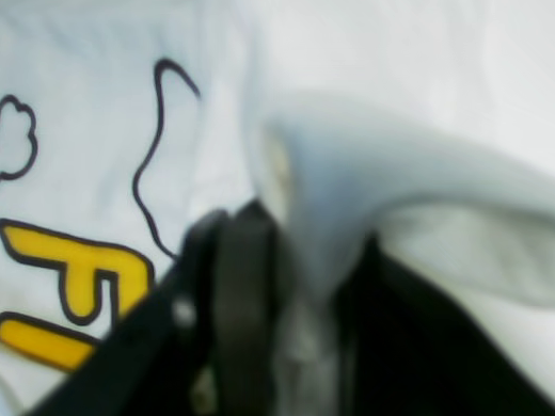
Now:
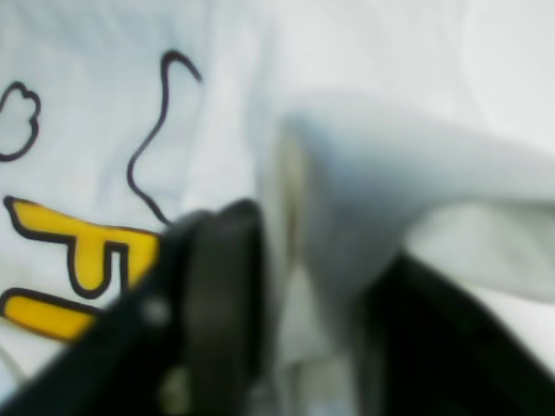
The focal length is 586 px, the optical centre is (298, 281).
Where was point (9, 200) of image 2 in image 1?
[1, 223]
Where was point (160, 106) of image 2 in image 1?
[157, 116]
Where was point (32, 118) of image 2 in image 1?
[30, 134]
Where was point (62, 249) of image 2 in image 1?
[53, 274]
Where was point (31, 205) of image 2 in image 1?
[23, 228]
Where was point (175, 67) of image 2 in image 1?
[168, 76]
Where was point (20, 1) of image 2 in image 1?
[12, 13]
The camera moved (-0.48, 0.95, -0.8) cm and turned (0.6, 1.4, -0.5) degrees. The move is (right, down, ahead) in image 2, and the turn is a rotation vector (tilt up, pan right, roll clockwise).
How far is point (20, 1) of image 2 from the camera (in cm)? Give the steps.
In image 1: (12, 13)
Lens distortion: small
Corrected for the turn = (12, 13) rotated by (-0.6, -1.4, 0.5) degrees = (-2, 15)
Parallax in x = -2 - 20 = -22 px
Pixels from centre = -2 - 298 = -300 px
Depth = (focal length · move right - pixels from centre · move ahead) / parallax = (586 · (-0.48) - (-300) · (-0.8)) / (-22) = (-281.28 - 240) / (-22) = -521.28 / (-22) = 23.7 cm
